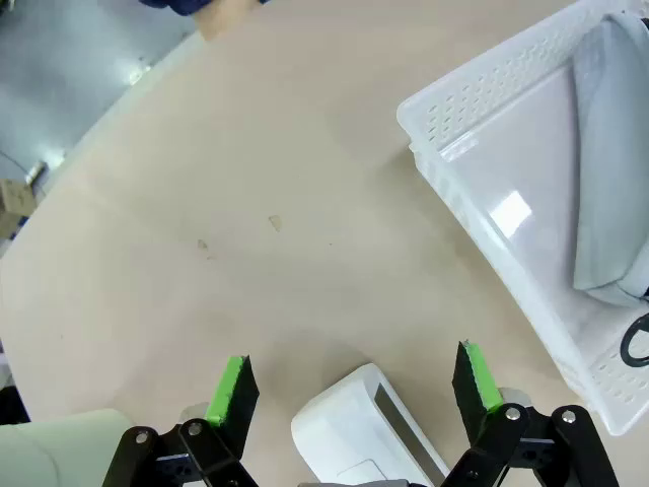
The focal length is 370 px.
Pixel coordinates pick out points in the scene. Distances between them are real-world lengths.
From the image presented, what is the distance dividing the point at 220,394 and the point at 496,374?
18.7 centimetres

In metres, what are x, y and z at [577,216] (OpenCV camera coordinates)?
(0.175, -0.032, 0.220)

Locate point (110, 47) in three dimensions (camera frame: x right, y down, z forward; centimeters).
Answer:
(-82.1, -79.5, 101.7)

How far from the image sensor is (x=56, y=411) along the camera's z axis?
0.286m

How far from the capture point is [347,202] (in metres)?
0.251

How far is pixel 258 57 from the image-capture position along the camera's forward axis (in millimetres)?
278

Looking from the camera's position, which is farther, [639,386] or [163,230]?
[163,230]

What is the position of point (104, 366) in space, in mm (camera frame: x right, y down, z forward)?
(-203, 94, 276)

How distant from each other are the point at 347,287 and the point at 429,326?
2.40 inches

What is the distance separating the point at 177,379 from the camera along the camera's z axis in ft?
0.859

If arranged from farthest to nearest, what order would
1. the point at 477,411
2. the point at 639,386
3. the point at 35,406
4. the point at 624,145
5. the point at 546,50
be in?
the point at 35,406 → the point at 624,145 → the point at 546,50 → the point at 639,386 → the point at 477,411

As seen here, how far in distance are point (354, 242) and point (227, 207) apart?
0.100m

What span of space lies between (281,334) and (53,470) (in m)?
0.188

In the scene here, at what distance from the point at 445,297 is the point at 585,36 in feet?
0.786

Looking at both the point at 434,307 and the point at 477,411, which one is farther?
the point at 434,307

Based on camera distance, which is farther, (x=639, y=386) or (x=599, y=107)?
(x=599, y=107)

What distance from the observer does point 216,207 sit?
0.269m

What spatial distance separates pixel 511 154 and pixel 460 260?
0.282 feet

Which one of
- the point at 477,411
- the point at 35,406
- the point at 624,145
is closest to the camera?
the point at 477,411

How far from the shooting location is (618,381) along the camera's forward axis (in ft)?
0.568

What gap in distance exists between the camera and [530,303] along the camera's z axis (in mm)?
159

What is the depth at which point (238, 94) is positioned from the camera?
0.906 ft

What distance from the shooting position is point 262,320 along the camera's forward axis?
254 mm
